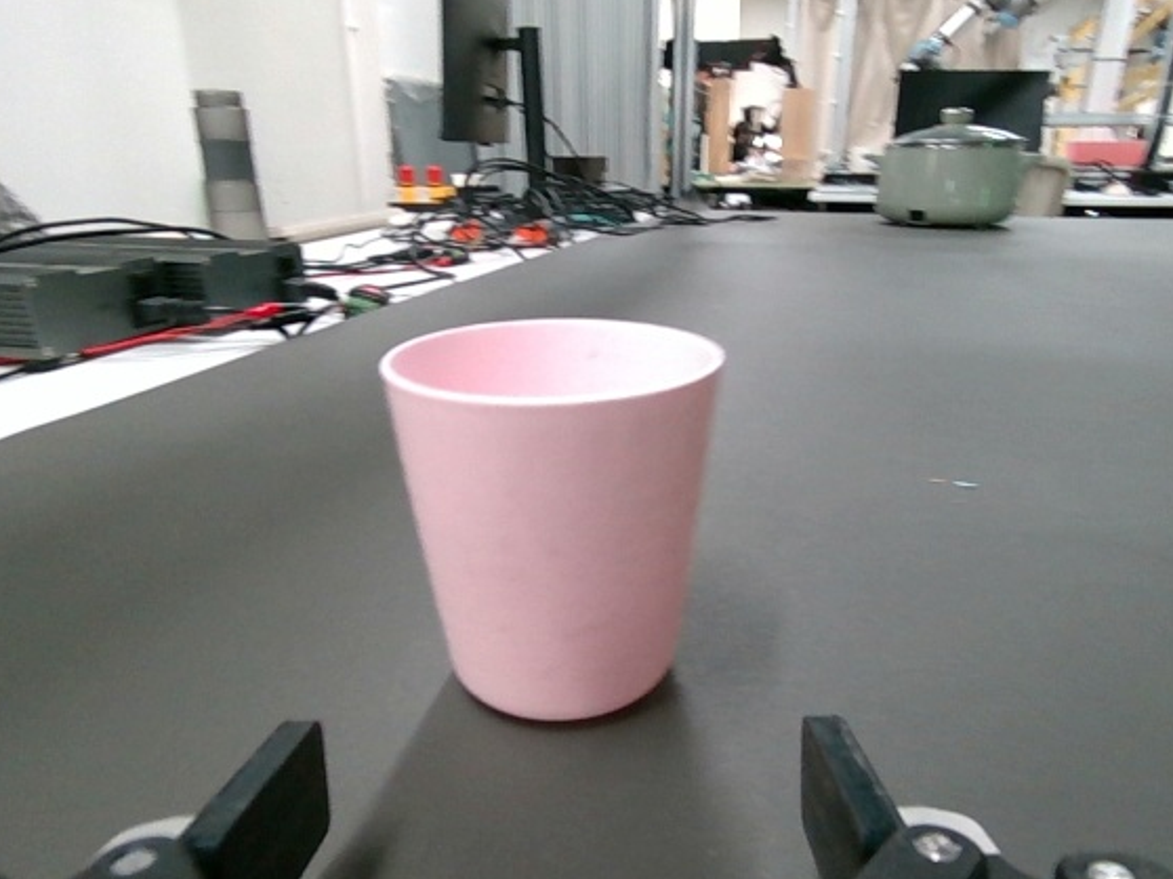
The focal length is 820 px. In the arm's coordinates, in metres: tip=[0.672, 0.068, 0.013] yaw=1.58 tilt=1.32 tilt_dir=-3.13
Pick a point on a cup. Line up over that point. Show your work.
Cup: pixel (549, 514)
Where the gripper would land: (571, 803)
Gap right in the picture ≈ -0.003 m
Gap up in the picture ≈ 0.015 m
Picture right, in the arm's axes = (cos(yaw), sin(yaw)) = (cos(1.58), sin(1.58)) = (-0.009, 1.000)
Picture up, in the arm's axes = (-sin(yaw), cos(yaw)) = (-1.000, -0.009)
Move = gap right × picture right + gap up × picture up = -0.003 × (-0.009, 1.000) + 0.015 × (-1.000, -0.009) = (-0.015, -0.003) m
New position = tip + move = (0.672, 0.068) + (-0.015, -0.003) = (0.657, 0.065) m
Distance to move = √((-0.015)² + (-0.003)²) = 0.015 m
Lined up to begin with (within 0.02 m)? 0.015 < 0.02, so yes
